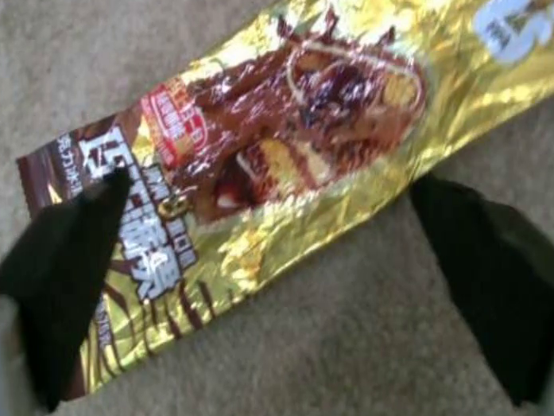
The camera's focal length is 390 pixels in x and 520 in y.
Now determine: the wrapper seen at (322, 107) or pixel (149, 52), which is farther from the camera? Pixel (149, 52)
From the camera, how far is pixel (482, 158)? About 5.1 in
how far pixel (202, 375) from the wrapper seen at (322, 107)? About 3.2 in
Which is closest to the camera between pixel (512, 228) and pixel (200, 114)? Pixel (512, 228)
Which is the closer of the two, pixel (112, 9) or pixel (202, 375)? Pixel (202, 375)
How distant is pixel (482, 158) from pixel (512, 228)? About 1.5 in
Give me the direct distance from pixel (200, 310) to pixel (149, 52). About 3.4 in
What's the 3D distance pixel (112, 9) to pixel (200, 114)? About 2.6 in
